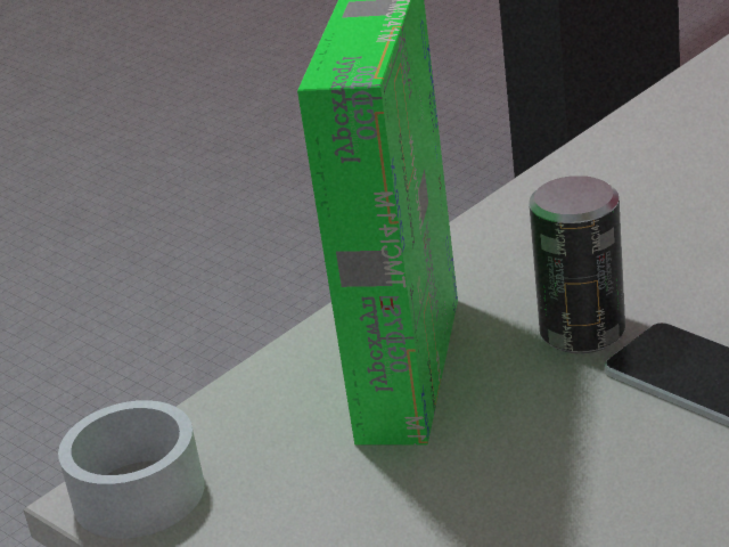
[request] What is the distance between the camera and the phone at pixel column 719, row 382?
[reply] approximately 45.4 in
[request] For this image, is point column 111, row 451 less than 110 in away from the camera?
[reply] yes
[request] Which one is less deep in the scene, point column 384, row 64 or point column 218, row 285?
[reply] point column 384, row 64
